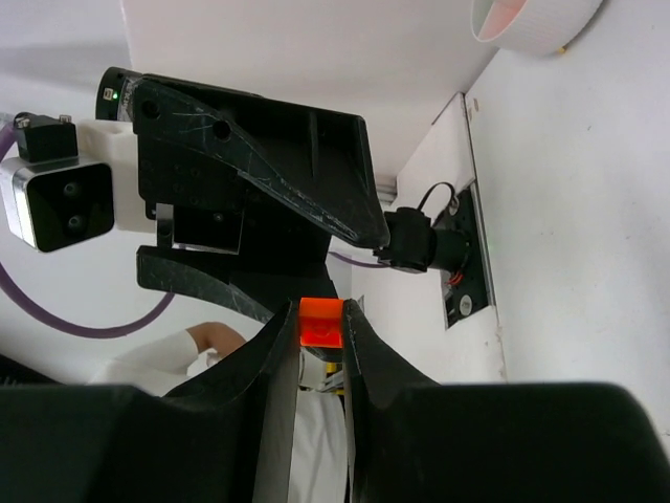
Operator: Taking the spot at pixel (490,275) as the closer one, how much farther is the spot at pixel (339,110)? I need it in cm. No need to be exact. Number only.
Robot: 21
Operator: in the picture how much farther away the spot at pixel (210,357) is than the spot at pixel (87,159)
I need it in cm. No need to be exact. Number only.
Robot: 92
Operator: Find the distance between the spot at pixel (255,471) and the camera. I need it in cm. No need to be exact. Number only.
Robot: 6
Operator: Ranking the spot at pixel (266,206) and the spot at pixel (580,279) by distance from the camera, which comes out farther?
Robot: spot at pixel (580,279)
